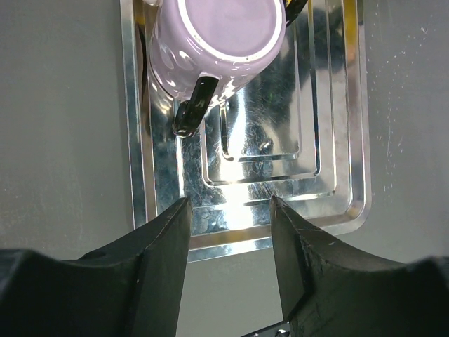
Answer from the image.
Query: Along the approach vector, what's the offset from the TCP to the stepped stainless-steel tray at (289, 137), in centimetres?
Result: 12.9 cm
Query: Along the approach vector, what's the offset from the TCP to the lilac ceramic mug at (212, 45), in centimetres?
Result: 8.4 cm
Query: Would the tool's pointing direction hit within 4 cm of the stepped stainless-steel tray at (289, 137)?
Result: No
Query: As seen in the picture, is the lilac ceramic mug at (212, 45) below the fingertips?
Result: No
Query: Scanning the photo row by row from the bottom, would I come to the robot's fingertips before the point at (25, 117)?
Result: Yes
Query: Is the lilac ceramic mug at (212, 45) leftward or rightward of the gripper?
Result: Left
